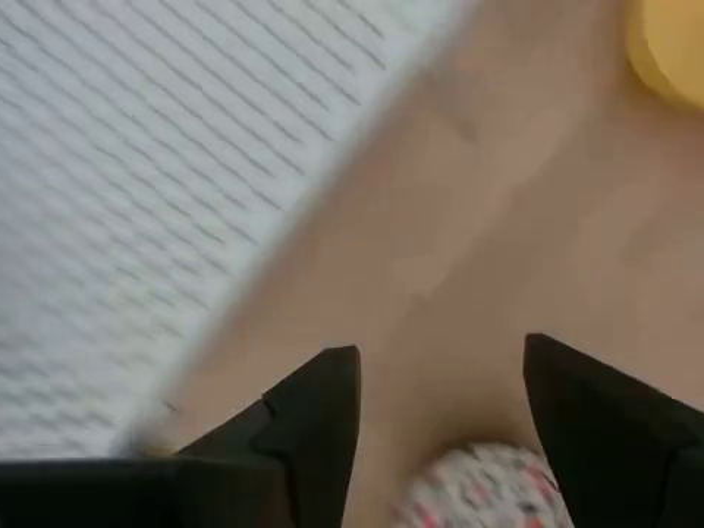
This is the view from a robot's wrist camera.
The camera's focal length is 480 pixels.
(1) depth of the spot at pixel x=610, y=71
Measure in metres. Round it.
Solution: 0.28 m or so.
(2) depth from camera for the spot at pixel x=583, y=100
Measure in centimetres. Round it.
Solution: It's about 28 cm away.
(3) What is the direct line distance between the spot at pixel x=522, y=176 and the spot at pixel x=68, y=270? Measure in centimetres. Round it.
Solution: Looks like 31 cm.
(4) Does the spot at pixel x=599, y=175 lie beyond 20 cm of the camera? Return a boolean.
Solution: true
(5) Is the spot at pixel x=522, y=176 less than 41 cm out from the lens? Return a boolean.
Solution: true
